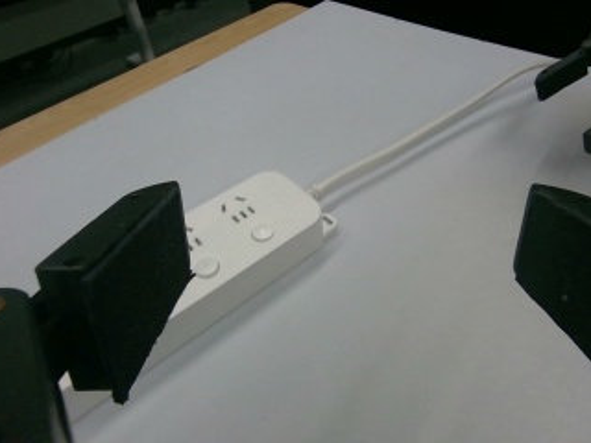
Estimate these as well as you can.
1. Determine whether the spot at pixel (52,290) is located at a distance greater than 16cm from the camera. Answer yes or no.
no
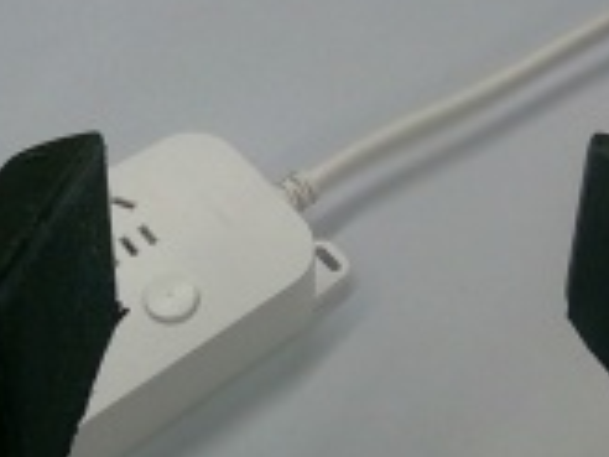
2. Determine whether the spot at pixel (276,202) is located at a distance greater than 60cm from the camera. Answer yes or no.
no
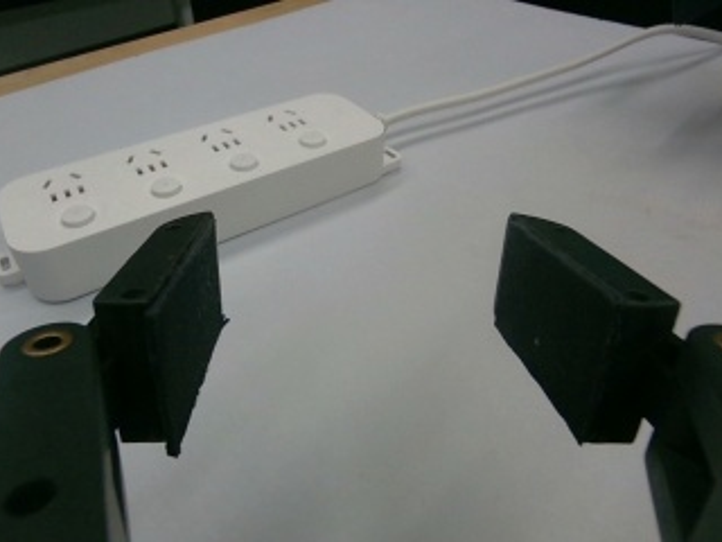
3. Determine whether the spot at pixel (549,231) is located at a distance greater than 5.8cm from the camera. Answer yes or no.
yes
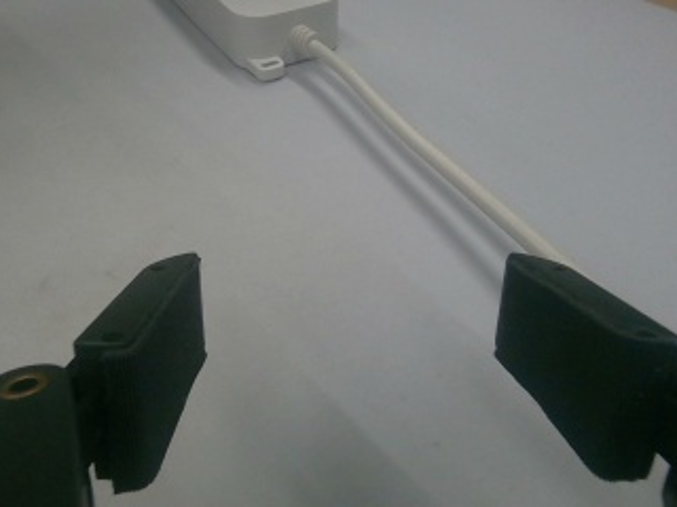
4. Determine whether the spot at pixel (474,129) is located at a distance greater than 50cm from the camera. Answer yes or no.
no
